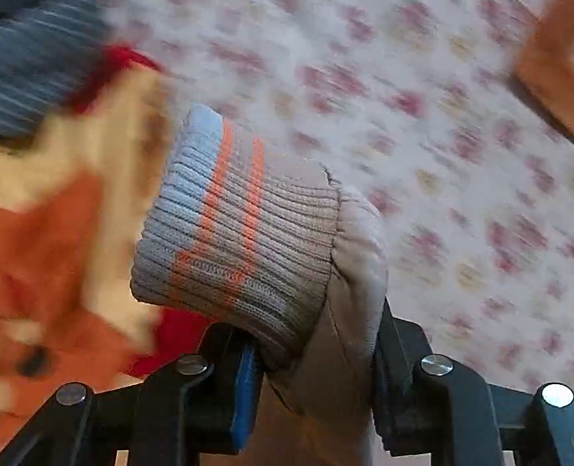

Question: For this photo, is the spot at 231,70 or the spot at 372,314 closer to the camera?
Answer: spot at 372,314

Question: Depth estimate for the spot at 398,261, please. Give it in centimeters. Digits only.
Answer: 39.4

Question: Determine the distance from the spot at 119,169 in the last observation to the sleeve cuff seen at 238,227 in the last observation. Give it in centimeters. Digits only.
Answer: 27.2

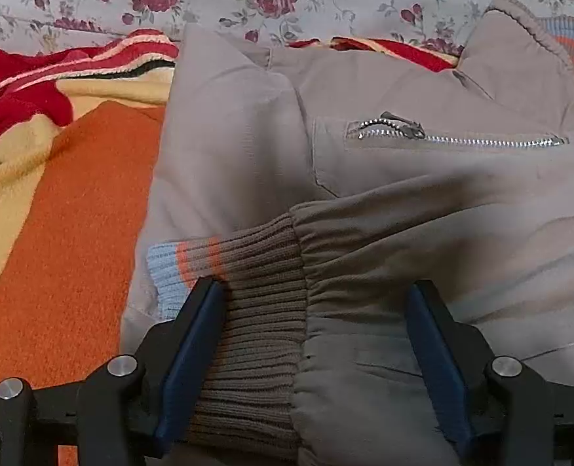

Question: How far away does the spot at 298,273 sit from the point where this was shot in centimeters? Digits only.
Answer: 12.4

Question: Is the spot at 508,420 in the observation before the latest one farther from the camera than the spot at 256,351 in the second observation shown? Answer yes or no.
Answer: No.

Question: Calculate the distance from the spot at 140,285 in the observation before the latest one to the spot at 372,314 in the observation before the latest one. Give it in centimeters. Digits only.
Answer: 5.1

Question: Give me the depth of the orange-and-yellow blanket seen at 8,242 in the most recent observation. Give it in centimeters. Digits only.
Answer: 15.6

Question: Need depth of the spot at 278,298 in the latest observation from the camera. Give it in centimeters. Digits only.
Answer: 12.4

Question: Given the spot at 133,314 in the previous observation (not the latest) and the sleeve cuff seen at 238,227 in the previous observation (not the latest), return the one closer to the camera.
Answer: sleeve cuff seen at 238,227 in the previous observation (not the latest)

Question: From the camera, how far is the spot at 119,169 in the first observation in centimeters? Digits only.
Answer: 31.8

